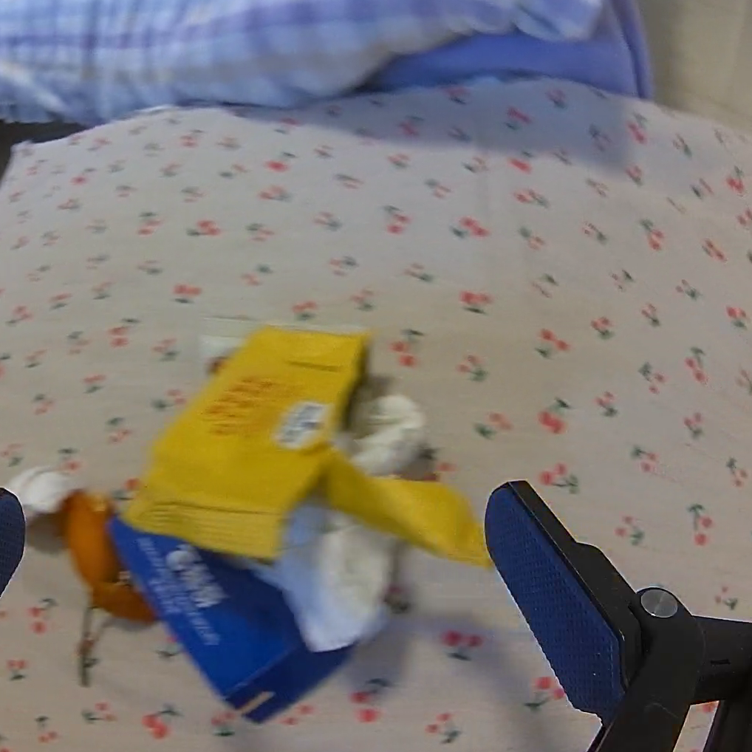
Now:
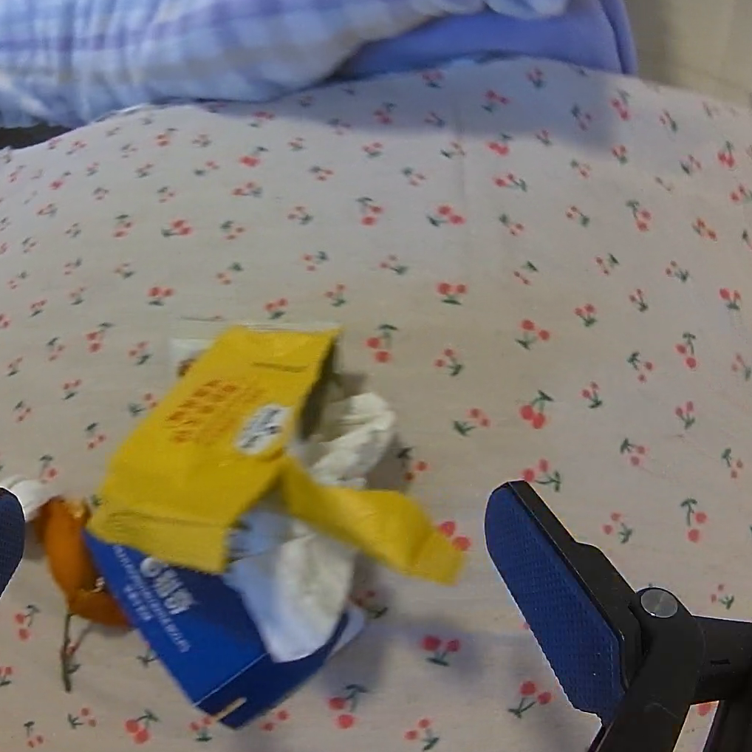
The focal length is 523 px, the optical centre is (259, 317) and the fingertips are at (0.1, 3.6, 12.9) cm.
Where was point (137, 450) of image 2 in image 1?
[177, 442]
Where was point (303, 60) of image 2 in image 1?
[334, 70]
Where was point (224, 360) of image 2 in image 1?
[258, 358]
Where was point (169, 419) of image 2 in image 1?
[207, 413]
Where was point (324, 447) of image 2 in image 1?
[358, 444]
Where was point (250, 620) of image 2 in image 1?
[288, 611]
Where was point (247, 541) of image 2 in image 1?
[290, 532]
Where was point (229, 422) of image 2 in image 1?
[268, 417]
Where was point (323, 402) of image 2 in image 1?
[354, 402]
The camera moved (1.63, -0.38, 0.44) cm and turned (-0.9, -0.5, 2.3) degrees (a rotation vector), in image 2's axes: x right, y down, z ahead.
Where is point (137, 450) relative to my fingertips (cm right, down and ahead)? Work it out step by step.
Same point in image 1: (177, 442)
Lens distortion: small
Without the rotation = (177, 442) rotated by (0.9, 0.5, -2.3) degrees = (187, 436)
Parallax in x = 187 - 137 = 50 px
Pixels from centre = 187 - 259 = -72 px
Depth = (focal length · move right - pixels from centre · move ahead) / parallax = (523 · 1.63 - (-72) · 0.44) / 50 = (852.49 - (-31.68)) / 50 = 884.17 / 50 = 17.7 cm
Right of the camera ≈ -4.3 cm
Down from the camera ≈ 4.7 cm
Offset = (right, down, depth) - fingertips = (-4.3, 4.7, 17.7) - (0.1, 3.6, 12.9) = (-4.4, 1.1, 4.8) cm
Between the fingers? no
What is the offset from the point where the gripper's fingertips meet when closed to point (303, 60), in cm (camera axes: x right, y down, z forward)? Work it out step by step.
Same point in image 1: (334, 70)
Lens distortion: too large to triangulate
Estimated depth ≈ 29.5 cm
Right of the camera ≈ 2.7 cm
Down from the camera ≈ -15.9 cm
Offset = (right, down, depth) - fingertips = (2.7, -15.9, 29.5) - (0.1, 3.6, 12.9) = (2.6, -19.5, 16.6) cm
Between the fingers? no
